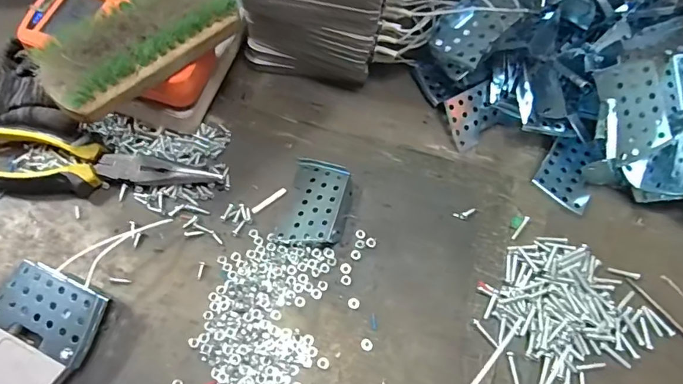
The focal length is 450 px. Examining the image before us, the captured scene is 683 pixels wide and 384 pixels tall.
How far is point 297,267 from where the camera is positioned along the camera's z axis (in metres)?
0.326

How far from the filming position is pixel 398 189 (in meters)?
0.360

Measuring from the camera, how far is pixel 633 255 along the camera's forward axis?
35.6 cm

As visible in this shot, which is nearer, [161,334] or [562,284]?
[161,334]

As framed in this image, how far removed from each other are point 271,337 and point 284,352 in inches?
0.53

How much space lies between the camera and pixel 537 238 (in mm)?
353

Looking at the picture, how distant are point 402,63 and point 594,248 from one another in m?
0.218

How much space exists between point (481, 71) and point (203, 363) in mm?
318

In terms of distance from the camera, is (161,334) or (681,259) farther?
(681,259)

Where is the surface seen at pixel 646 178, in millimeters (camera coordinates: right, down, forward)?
(232, -10, 363)

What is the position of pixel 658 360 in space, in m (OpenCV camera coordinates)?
(0.216, 0.115, 0.321)

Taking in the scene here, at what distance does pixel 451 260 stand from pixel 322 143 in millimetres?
138

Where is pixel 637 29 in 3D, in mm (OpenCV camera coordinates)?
(242, -134, 394)

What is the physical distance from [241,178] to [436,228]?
15.5cm

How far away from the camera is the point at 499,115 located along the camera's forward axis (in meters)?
0.400

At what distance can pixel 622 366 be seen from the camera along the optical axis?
0.318 meters

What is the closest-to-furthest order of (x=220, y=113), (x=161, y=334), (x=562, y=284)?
(x=161, y=334) → (x=562, y=284) → (x=220, y=113)

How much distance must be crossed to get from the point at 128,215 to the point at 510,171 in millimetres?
304

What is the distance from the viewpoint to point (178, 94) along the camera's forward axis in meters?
0.320

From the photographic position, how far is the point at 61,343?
26.8 centimetres

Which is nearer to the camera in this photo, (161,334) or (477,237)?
(161,334)

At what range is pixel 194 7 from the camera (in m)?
0.301

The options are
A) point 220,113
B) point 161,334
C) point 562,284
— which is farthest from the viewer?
point 220,113
